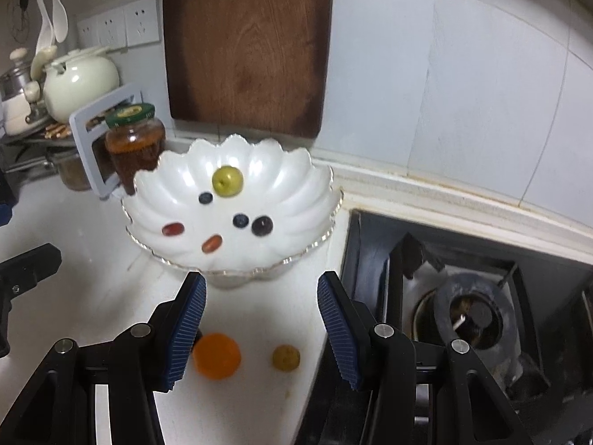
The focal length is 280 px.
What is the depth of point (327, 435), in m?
0.168
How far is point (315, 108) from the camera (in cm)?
36.6
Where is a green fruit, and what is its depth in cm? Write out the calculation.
Pixel: (226, 179)
Edges: (211, 181), (243, 181)
Span in pixels = 243 - 211 = 32 px
Physical span ≈ 4.7 cm
Distance from the camera = focal length × physical span / span in pixels = 280 × 4.7 / 32 = 41.1 cm
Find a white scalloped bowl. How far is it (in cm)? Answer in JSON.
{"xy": [283, 187], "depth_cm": 43.2}
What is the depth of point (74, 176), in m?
0.436
